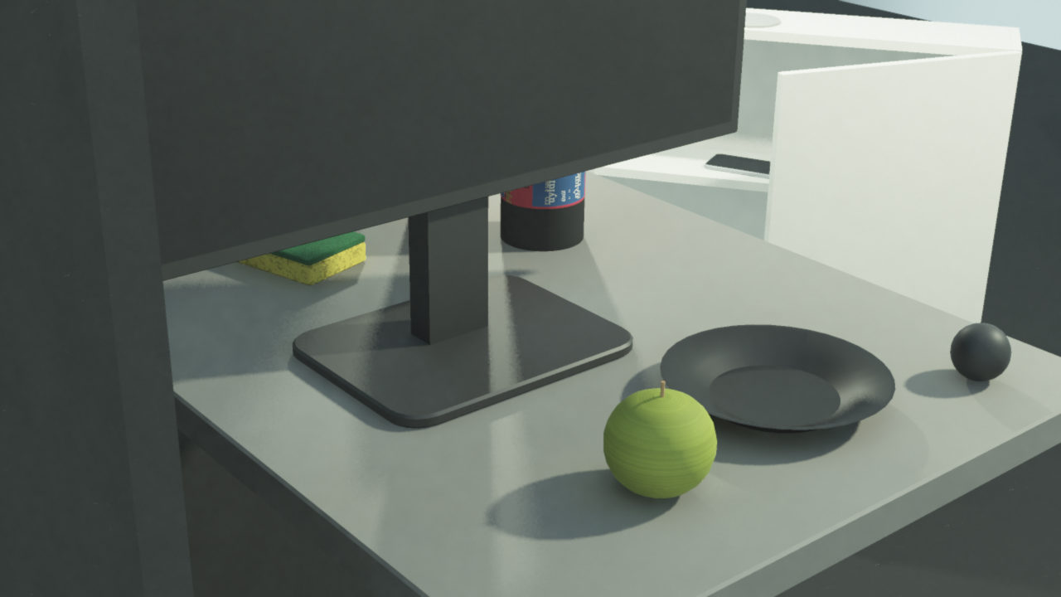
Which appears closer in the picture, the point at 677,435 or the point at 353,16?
the point at 677,435

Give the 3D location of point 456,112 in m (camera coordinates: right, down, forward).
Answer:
(-0.052, -0.130, 1.012)

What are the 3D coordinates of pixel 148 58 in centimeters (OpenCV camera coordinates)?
(-22.5, -14.1, 85.2)

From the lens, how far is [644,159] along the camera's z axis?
2.660m

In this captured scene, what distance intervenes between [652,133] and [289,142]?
331 millimetres

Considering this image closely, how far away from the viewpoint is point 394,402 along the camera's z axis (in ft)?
3.271

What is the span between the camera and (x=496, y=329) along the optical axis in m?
1.107

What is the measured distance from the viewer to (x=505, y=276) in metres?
1.203

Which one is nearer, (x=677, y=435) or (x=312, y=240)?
(x=677, y=435)

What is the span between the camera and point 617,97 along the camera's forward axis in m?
1.108

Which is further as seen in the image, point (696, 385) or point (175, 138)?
point (696, 385)

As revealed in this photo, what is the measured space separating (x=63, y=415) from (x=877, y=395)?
23.64 inches

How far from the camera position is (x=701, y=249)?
4.236ft

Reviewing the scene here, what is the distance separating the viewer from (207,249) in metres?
0.920

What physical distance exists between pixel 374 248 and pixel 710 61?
341 mm

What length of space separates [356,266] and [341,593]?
779 mm

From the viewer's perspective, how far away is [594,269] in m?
1.246
